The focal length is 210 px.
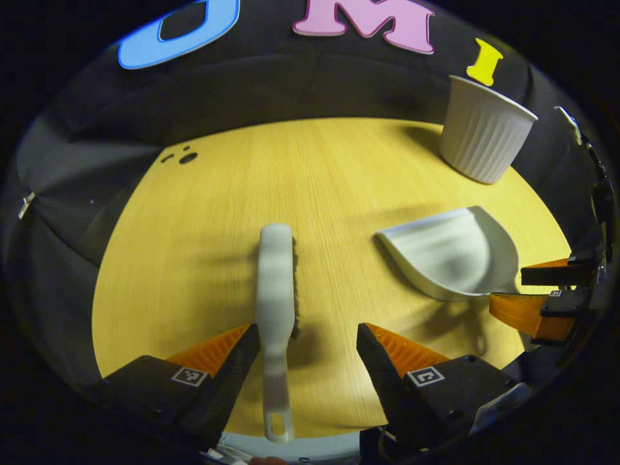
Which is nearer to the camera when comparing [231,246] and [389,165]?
[231,246]

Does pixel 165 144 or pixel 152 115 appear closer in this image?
pixel 152 115

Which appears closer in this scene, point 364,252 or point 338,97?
point 364,252

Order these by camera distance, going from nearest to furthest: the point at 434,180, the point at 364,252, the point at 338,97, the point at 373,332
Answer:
the point at 373,332 < the point at 364,252 < the point at 434,180 < the point at 338,97

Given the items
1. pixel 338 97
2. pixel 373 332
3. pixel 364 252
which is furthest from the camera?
pixel 338 97

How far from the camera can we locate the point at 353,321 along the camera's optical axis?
202mm

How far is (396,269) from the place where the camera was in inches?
9.34

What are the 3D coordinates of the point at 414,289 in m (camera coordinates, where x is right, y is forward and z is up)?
(0.128, 0.219, -0.077)

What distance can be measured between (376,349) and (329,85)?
592mm

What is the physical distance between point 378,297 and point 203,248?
244 millimetres

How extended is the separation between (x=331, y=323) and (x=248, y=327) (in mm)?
102

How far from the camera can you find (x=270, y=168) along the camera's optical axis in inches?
14.73

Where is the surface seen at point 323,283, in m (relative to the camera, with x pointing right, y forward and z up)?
(0.016, 0.231, -0.067)

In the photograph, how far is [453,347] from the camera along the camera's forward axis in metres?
0.165

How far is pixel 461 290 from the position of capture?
0.678ft

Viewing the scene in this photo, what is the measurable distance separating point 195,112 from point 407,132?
0.598 m

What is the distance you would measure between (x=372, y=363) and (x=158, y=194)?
1.617 ft

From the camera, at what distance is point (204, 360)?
79 millimetres

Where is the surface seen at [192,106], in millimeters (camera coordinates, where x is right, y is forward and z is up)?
(-313, 391, 393)

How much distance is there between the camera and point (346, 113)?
0.504 metres

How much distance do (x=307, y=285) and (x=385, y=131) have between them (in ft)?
1.628

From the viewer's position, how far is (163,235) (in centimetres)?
28.6

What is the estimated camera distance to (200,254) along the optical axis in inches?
10.26
